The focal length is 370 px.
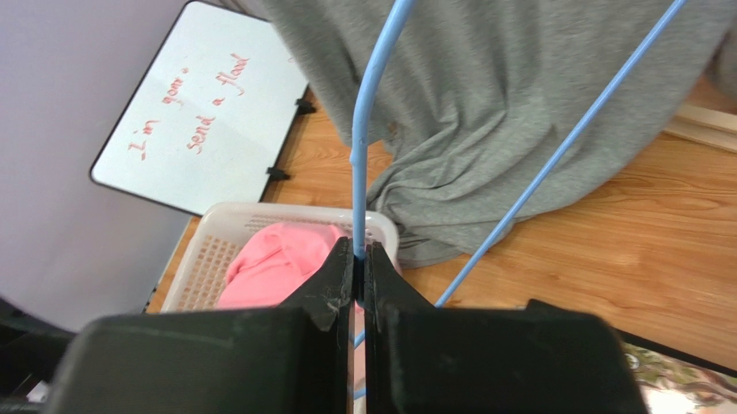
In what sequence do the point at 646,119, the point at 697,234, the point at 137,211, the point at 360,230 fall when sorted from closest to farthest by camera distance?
the point at 360,230 < the point at 646,119 < the point at 697,234 < the point at 137,211

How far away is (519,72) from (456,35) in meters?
0.068

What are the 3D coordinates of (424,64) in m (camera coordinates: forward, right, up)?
(0.375, 0.061, 0.143)

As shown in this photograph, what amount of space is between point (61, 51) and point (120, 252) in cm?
37.8

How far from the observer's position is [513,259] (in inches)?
16.19

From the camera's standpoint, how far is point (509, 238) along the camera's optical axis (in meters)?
0.422

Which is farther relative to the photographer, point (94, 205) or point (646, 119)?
point (94, 205)

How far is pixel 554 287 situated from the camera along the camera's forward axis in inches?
14.90

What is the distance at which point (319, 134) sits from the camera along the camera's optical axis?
0.671 meters

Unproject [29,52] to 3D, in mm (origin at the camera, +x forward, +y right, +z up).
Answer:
(600, -545, 251)

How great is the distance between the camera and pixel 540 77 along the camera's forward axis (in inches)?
12.36

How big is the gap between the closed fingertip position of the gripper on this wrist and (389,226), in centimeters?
23.9

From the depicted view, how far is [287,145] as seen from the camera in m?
0.689

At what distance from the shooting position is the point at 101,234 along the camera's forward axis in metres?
0.714

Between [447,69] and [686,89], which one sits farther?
[447,69]

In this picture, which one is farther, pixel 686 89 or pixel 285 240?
pixel 285 240

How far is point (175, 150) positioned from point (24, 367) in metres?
0.430

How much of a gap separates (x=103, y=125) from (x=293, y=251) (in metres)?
0.527

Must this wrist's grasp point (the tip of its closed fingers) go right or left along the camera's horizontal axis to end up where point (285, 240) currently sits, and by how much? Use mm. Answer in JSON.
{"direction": "left", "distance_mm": 89}

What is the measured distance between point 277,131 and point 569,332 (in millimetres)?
684

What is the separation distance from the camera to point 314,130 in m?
0.684

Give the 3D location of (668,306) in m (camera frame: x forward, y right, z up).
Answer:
(0.326, 0.271, -0.089)

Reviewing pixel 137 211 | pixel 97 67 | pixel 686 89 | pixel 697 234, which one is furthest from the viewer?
pixel 137 211

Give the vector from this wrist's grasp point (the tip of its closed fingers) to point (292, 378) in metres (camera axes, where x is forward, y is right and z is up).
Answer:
(-0.116, -0.006, 0.001)

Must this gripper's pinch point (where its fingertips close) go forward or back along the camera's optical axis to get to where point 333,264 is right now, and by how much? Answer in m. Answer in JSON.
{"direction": "back", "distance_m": 0.038}

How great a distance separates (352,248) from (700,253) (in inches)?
14.47

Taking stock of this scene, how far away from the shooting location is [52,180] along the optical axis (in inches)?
25.40
